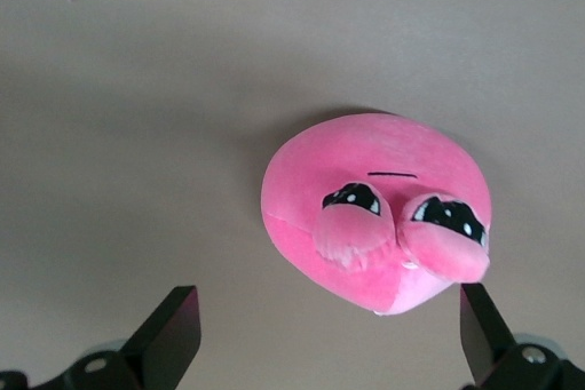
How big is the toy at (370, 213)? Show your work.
Actual size ≈ 16.9 cm
Opposite edges: (280, 251), (478, 169)
Size in the image = √((478 − 280)² + (251 − 169)²) = 214 px
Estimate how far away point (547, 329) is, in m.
0.46
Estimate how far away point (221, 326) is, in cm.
44.2
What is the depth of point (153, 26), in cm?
38.5
